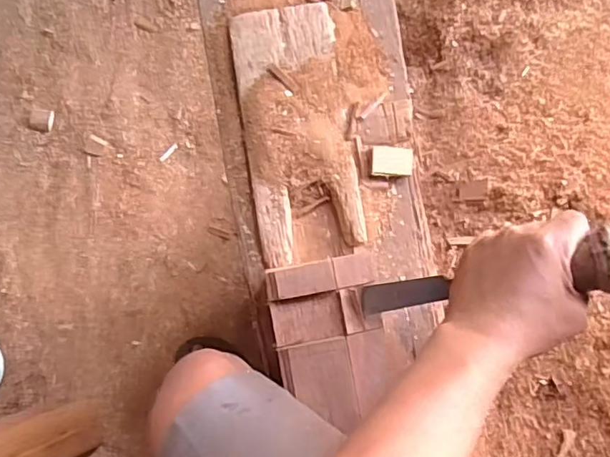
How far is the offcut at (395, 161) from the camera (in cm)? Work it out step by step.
Endpoints: (370, 161), (414, 161)
Actual span ≈ 4.4 cm
Apparent span = 414 − 370 = 44 px
Focal length ≈ 560 px
Depth = focal length × actual span ÷ apparent span = 560 × 4.4 ÷ 44 = 56.0 cm
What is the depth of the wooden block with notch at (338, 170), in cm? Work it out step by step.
Endpoints: (254, 11), (293, 264)
Actual span ≈ 26.0 cm
Apparent span = √((293 − 254)² + (264 − 11)²) = 256 px
Depth = focal length × actual span ÷ apparent span = 560 × 26.0 ÷ 256 = 56.9 cm
